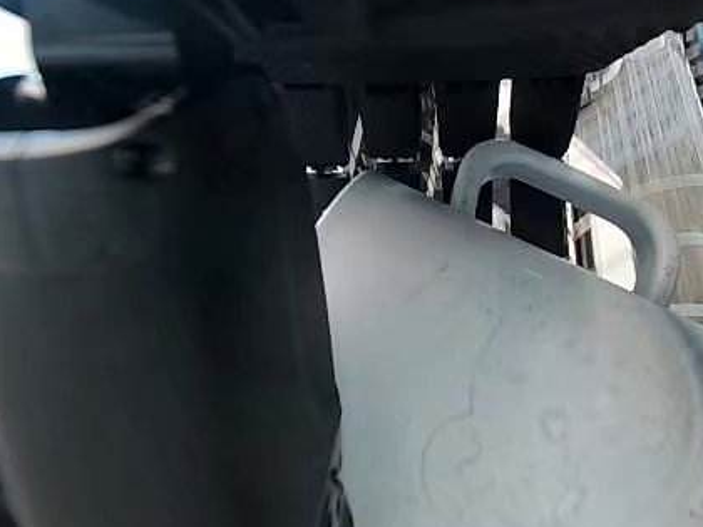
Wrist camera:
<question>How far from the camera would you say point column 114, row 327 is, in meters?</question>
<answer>0.051 meters.</answer>
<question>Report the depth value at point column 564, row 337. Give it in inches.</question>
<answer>3.0 inches.</answer>
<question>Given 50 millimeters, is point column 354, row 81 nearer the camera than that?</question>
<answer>No.</answer>
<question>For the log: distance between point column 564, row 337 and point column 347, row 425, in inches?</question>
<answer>1.4 inches.</answer>
